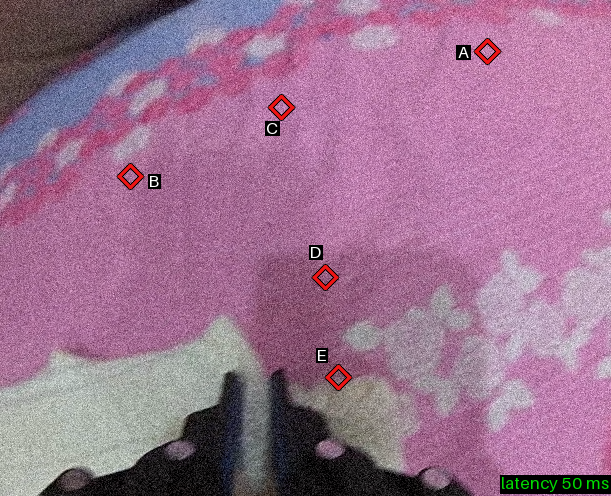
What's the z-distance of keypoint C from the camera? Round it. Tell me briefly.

Roughly 21 cm from the viewpoint.

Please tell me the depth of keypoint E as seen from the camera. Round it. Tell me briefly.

14 cm, roughly.

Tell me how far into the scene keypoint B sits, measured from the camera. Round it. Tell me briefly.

Estimated at 22 cm.

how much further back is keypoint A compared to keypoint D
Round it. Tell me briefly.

Just about 5 cm.

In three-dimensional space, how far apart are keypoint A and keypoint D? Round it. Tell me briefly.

Close to 22 cm.

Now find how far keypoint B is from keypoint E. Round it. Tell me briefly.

19 cm

